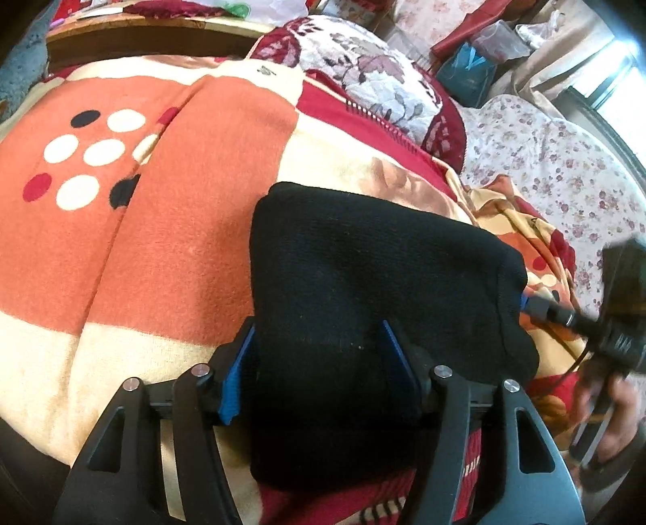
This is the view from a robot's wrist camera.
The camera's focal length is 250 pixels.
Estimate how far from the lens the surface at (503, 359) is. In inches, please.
5.0 inches
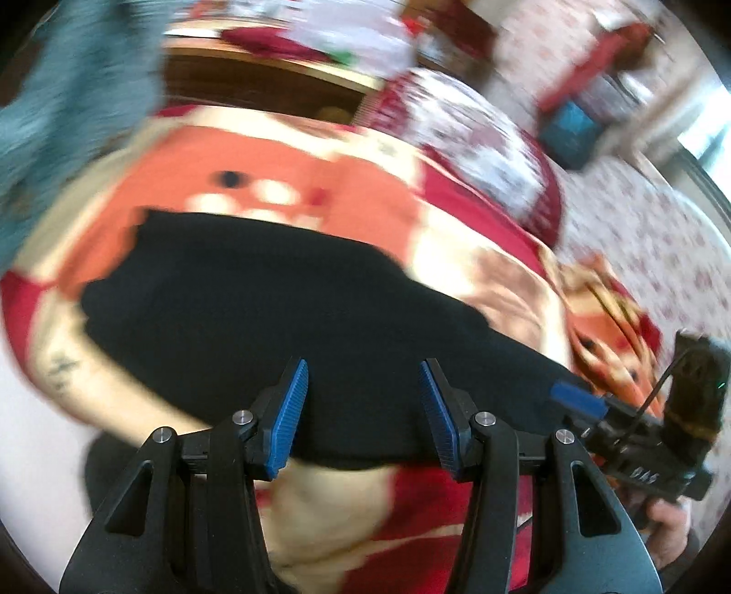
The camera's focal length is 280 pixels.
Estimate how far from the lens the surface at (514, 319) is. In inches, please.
12.0 inches
